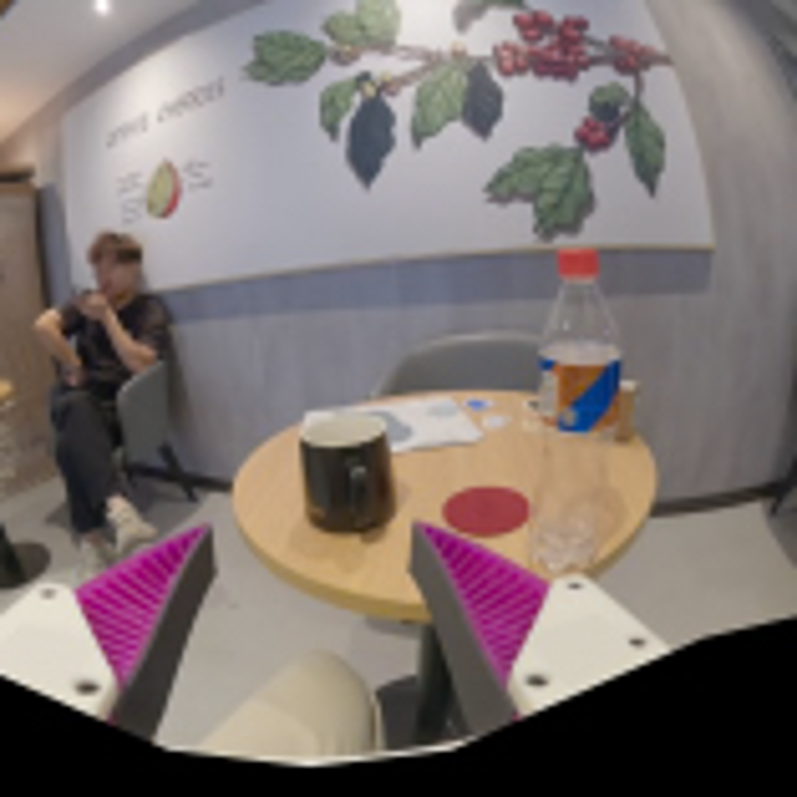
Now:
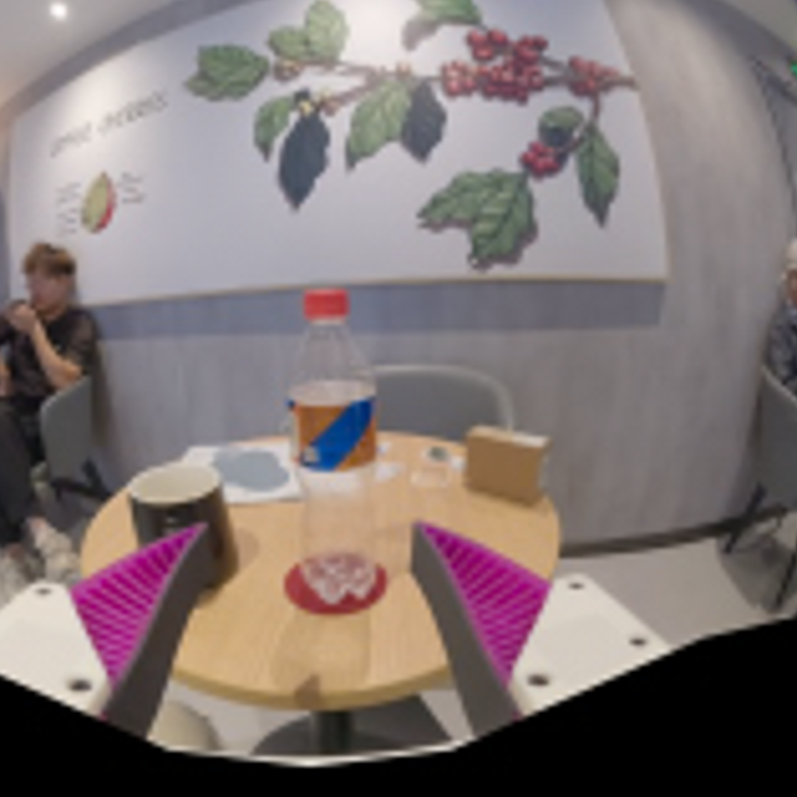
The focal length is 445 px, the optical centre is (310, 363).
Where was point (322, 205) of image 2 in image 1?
[392, 183]
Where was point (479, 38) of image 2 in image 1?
[525, 19]
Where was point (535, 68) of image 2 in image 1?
[580, 47]
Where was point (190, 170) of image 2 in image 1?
[257, 153]
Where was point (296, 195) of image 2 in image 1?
[367, 174]
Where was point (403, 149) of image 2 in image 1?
[465, 127]
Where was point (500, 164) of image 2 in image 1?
[556, 140]
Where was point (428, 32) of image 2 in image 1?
[478, 15]
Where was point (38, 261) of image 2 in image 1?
[104, 250]
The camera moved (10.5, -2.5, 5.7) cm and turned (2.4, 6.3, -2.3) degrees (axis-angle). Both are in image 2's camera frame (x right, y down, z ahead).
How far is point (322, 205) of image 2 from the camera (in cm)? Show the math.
Same point in image 1: (392, 183)
Lens distortion: too large to triangulate
Estimated depth ≈ 140.1 cm
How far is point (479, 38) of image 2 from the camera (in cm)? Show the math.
Same point in image 1: (525, 19)
Lens distortion: too large to triangulate
Estimated depth ≈ 110.4 cm
